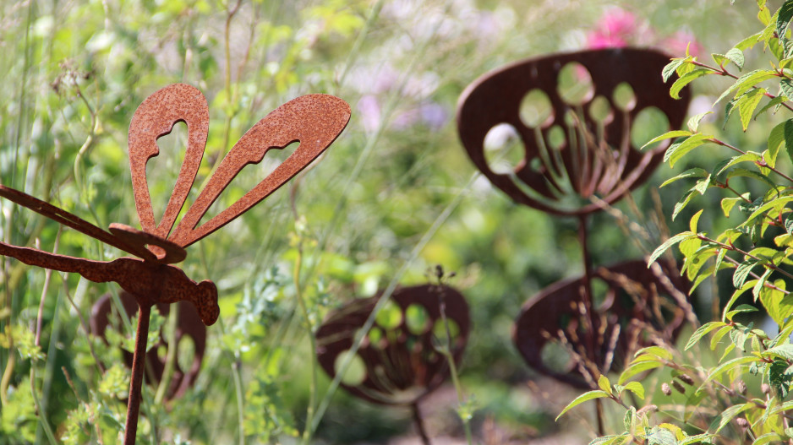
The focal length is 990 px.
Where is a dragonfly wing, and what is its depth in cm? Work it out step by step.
Location: (254, 147)
Edges: (171, 239), (341, 100)
Size in the image = sqrt((341 - 171)^2 + (239 - 100)^2) = 220 px
Actual size: about 14.8 cm
Distance from the camera = focal length * actual size / size in the image = 990 * 14.8 / 220 = 66.6 cm
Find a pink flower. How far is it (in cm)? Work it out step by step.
Location: (614, 30)
Edges: (586, 42), (637, 19)
Size in the image = sqrt((637 - 586)^2 + (42 - 19)^2) = 56 px
Actual size: about 8.7 cm
Distance from the camera = focal length * actual size / size in the image = 990 * 8.7 / 56 = 153.8 cm
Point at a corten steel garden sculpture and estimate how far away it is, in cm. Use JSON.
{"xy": [582, 186], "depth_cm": 97.7}
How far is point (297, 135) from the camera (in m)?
0.665
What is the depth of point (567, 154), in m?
0.984
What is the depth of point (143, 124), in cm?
70.4
